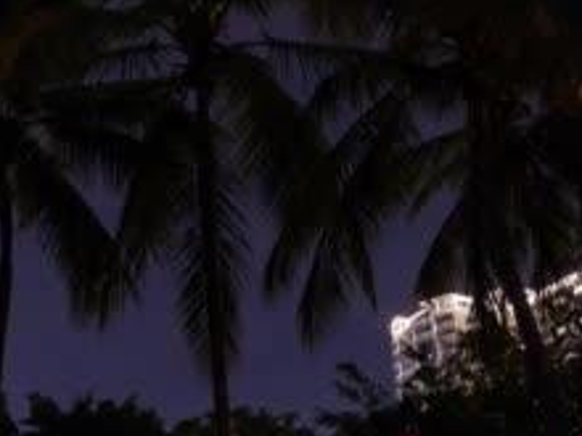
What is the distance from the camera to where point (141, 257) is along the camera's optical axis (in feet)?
35.5

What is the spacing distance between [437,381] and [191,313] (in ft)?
29.1

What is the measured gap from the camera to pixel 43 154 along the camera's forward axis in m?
12.0

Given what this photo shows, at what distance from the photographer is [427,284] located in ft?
44.3

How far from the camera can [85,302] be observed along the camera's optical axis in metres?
11.8

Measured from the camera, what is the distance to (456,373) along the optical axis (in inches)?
800

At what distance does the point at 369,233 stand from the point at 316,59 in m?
2.45

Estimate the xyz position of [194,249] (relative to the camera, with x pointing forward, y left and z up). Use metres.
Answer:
(10.35, 1.08, -0.35)

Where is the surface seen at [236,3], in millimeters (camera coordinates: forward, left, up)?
(10798, 638, 2446)

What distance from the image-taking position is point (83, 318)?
11.7m

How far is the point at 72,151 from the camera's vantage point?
11.9m

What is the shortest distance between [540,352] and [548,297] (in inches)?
296

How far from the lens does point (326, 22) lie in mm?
11035

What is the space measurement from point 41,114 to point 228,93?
280 cm

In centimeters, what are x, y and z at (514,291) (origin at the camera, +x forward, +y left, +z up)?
(1162, -266, -90)

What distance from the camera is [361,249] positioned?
11.9 meters
